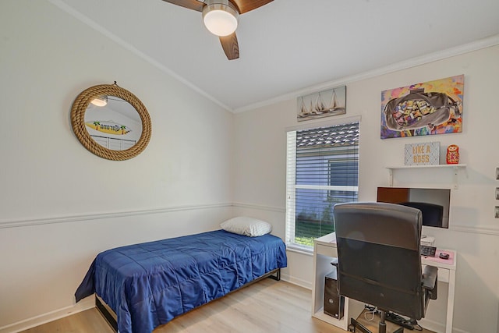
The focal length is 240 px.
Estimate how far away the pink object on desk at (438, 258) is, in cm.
176.9
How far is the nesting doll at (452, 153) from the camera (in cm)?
195.0
